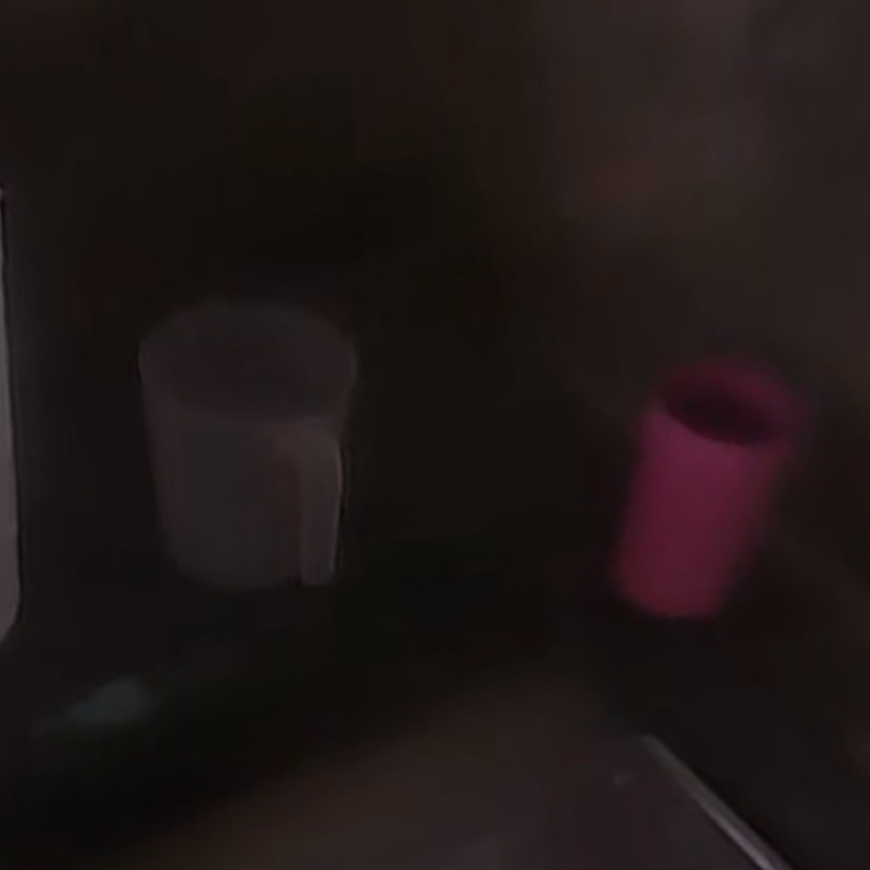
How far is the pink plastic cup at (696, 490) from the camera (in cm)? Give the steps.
Edge pixels: (746, 365), (645, 613)
Actual span ≈ 16.7 cm
Apparent span = √((746 - 645)² + (613 - 365)²) = 268 px
Focal length ≈ 1490 px
Distance from the camera = focal length × actual span / apparent span = 1490 × 16.7 / 268 = 92.8 cm
